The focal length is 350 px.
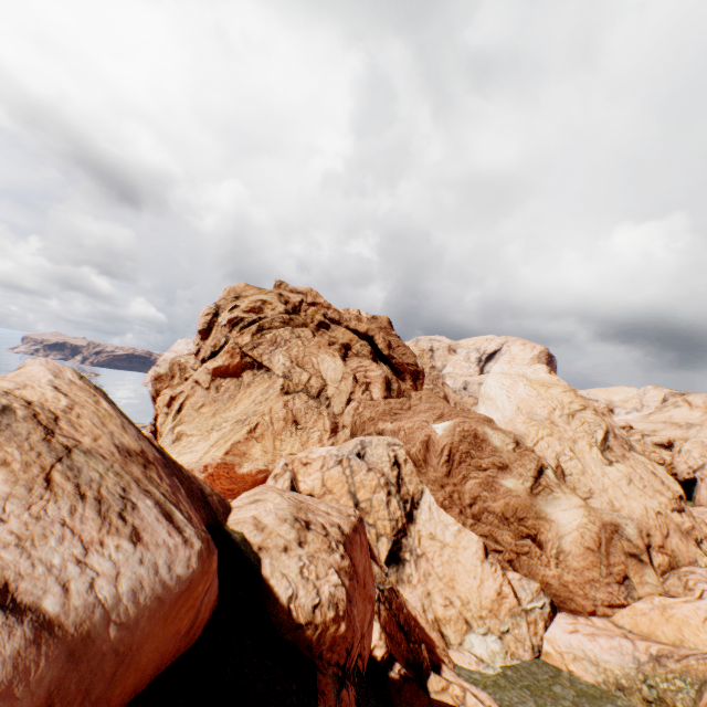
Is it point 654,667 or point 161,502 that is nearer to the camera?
point 161,502

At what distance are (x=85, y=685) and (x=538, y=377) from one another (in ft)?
146

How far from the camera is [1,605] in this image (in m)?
2.49

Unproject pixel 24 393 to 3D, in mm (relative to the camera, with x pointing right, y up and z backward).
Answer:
(-4423, -543, -4758)

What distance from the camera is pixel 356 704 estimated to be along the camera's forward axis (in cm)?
640

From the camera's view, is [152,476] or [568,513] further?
[568,513]

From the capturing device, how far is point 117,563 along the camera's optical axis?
3.29 metres

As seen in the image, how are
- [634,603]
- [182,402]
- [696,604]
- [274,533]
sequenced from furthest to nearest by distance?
[182,402]
[634,603]
[696,604]
[274,533]

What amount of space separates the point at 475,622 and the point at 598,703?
6350mm

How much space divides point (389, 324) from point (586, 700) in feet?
153

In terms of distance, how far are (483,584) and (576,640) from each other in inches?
221

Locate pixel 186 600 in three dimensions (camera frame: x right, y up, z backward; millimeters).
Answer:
(-1743, -2571, -3682)

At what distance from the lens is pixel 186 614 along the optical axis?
3.73 m

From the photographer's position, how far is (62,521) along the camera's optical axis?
3.25 meters

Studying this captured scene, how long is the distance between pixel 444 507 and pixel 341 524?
20869mm

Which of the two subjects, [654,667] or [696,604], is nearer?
[654,667]

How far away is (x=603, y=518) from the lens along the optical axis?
2562 cm

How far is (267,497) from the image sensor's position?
895 centimetres

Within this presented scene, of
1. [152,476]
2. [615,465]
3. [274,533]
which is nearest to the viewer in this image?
[152,476]

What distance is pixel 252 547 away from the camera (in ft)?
22.6

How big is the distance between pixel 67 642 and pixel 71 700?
360 millimetres

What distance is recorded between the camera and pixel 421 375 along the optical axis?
5456cm

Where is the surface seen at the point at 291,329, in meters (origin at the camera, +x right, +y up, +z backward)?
(-7.35, 2.80, -41.66)
